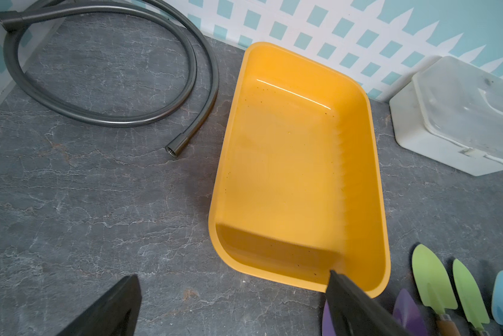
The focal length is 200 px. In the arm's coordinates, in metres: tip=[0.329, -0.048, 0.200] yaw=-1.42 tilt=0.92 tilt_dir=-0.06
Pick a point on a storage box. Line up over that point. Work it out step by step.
Storage box: at (282, 174)
Where the gripper would land: (193, 278)
Gap right in the picture ≈ 0.142 m
Gap up in the picture ≈ 0.150 m
Picture right, in the arm's axes = (cos(yaw), sin(yaw)) = (cos(-1.42), sin(-1.42)) = (0.150, -0.989)
Picture up, in the arm's axes = (-sin(yaw), cos(yaw)) = (0.989, 0.150)
Move = gap right · picture right + gap up · picture up = 0.142 · (0.150, -0.989) + 0.150 · (0.989, 0.150) = (0.170, -0.118) m
New position = tip + move = (0.329, -0.048) + (0.170, -0.118) = (0.499, -0.166) m
Length of the move = √(0.170² + (-0.118)²) = 0.207 m
Already lined up (within 0.02 m)? 0.207 ≥ 0.02, so no
